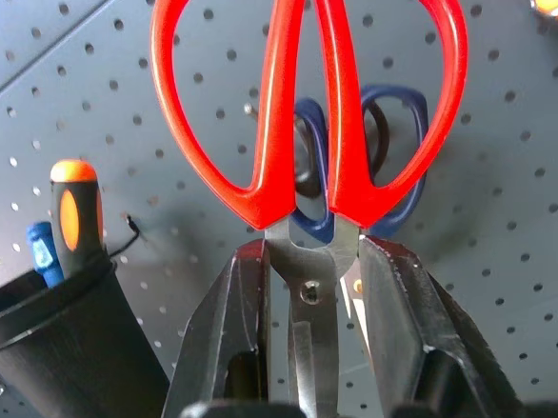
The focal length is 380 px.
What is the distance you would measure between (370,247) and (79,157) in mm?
225

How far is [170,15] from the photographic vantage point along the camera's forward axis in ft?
0.32

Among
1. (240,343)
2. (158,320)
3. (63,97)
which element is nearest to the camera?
(240,343)

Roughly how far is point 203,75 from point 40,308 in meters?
0.15

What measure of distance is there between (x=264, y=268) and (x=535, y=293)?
22.8cm

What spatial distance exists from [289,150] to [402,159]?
5.45 inches

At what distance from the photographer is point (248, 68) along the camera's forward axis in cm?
21.6

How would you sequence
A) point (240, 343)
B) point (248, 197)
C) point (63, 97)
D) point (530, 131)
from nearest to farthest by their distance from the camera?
point (240, 343)
point (248, 197)
point (530, 131)
point (63, 97)

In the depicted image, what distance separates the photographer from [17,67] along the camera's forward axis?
0.24 metres

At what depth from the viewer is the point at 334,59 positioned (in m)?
0.10

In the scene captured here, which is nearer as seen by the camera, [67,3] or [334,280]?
[334,280]

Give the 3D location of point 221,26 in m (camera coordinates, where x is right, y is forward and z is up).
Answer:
(-0.032, 0.211, 0.102)

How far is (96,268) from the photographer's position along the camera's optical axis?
0.665 ft

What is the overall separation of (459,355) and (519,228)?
0.647ft

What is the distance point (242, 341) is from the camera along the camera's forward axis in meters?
0.07

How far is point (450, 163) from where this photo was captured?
21.6 centimetres

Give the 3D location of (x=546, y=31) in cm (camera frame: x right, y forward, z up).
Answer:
(13.5, 18.8, 9.0)

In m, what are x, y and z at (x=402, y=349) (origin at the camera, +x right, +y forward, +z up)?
(0.024, 0.071, -0.027)

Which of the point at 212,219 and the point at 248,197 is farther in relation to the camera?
the point at 212,219

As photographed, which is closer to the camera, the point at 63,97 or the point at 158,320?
the point at 63,97

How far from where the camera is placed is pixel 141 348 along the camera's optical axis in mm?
226

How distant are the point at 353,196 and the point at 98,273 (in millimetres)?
162

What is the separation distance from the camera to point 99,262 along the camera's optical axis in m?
0.21
